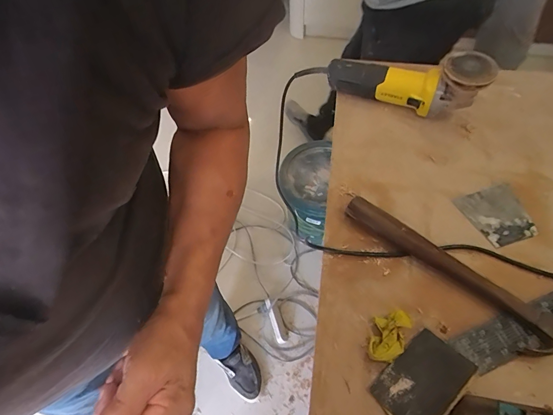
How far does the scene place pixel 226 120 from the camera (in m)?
0.35

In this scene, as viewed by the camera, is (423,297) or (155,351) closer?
(155,351)

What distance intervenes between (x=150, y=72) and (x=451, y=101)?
0.54 m

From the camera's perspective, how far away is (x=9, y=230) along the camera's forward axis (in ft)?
0.47

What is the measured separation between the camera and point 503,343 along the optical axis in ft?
1.42

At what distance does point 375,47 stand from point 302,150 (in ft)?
1.46

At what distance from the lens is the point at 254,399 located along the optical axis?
1070 mm

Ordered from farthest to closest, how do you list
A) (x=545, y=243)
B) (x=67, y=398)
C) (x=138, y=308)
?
(x=67, y=398), (x=545, y=243), (x=138, y=308)

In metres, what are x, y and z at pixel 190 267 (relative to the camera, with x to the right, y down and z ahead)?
(-0.081, 0.056, 0.323)

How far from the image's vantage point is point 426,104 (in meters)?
0.61

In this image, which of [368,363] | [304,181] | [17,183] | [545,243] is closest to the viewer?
[17,183]

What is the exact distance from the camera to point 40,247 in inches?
6.07

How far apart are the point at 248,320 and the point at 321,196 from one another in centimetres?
50.8

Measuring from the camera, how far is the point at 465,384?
0.39 meters

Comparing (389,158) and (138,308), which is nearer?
(138,308)

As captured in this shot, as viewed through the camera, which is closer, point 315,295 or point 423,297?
point 423,297

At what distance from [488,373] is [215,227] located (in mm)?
387

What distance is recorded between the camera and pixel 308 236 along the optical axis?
48.02 inches

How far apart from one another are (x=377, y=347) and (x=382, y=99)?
0.46m

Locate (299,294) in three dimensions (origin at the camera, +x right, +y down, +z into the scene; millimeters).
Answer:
(85, 315, 1240)

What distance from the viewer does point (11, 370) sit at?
225mm

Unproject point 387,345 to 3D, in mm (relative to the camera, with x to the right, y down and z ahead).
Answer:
(139, 172, 423)

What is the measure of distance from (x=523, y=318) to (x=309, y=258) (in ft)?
2.84
